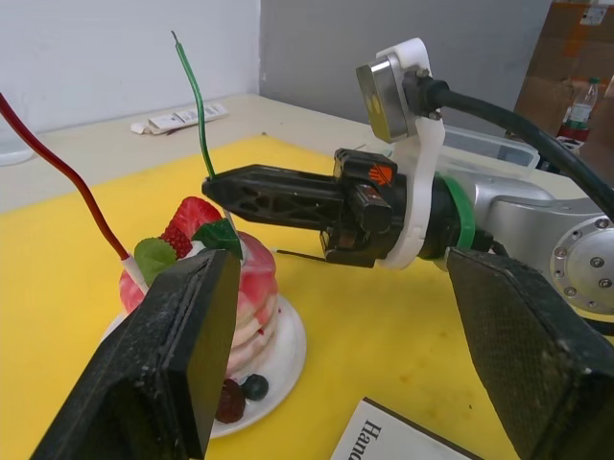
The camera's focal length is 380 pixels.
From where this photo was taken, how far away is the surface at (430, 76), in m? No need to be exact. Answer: Approximately 0.16 meters
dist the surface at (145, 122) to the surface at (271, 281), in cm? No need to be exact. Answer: Approximately 55 centimeters
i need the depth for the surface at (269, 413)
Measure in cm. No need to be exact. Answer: Approximately 21 centimeters
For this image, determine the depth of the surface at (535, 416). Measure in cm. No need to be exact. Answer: Approximately 6 centimeters
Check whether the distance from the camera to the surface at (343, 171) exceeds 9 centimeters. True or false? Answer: True
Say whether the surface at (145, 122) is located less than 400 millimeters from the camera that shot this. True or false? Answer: False
